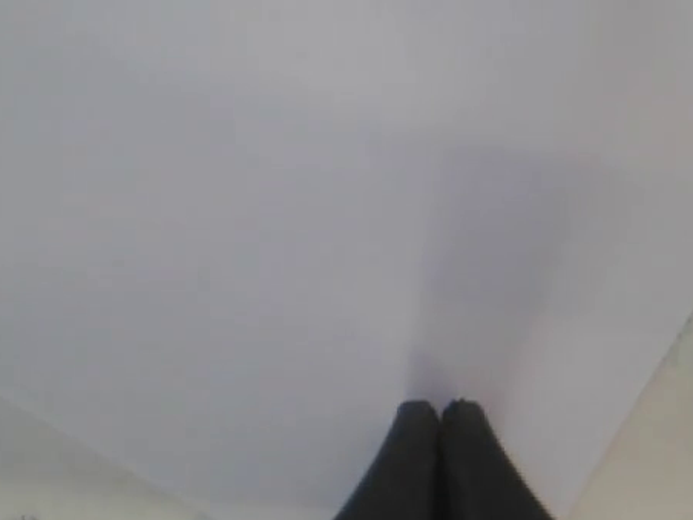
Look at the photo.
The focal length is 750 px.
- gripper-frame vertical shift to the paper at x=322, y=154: 4.4 centimetres up
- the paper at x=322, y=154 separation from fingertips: 5.3 centimetres
